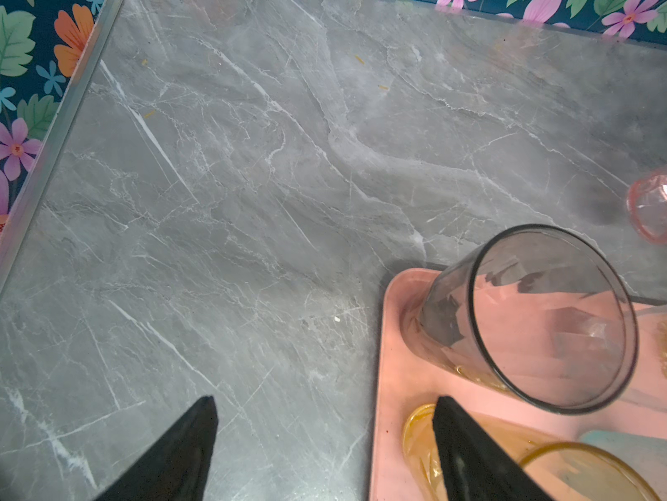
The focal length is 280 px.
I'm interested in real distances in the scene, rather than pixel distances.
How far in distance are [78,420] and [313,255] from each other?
23.3cm

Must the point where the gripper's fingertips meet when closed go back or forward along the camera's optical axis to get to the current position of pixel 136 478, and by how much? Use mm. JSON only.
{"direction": "back", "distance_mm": 32}

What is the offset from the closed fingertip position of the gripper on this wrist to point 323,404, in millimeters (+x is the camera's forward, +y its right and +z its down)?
(151, -7, 75)

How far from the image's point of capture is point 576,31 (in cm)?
40.0

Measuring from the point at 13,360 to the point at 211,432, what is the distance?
0.275m

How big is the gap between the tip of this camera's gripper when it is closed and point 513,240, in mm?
125

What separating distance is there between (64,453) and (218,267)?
0.585 feet

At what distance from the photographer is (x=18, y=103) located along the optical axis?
0.311 metres

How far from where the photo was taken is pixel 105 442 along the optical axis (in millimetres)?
223

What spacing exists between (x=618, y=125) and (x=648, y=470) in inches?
13.98

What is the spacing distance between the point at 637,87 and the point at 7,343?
0.750m

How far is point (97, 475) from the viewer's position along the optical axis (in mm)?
217

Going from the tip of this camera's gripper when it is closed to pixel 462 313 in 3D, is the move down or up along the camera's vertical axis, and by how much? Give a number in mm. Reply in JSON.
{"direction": "up", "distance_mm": 23}

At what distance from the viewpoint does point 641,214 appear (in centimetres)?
28.3

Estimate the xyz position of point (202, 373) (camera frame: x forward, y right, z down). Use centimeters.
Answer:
(24.3, -11.5, 10.1)

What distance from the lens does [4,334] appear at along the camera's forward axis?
0.237m

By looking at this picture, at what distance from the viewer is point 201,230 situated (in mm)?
277

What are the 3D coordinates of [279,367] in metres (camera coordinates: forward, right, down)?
(0.250, -0.049, 0.098)

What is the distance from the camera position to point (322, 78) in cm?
34.0

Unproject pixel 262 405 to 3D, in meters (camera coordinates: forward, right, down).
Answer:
(0.241, -0.062, 0.125)

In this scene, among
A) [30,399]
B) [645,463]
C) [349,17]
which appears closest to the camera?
[30,399]

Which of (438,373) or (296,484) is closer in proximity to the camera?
(296,484)

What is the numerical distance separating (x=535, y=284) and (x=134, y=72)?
0.435 metres

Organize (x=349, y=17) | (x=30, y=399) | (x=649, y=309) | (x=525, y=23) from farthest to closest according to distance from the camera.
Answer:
(x=525, y=23), (x=349, y=17), (x=649, y=309), (x=30, y=399)

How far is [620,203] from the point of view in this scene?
32.9 centimetres

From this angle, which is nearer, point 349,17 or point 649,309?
point 649,309
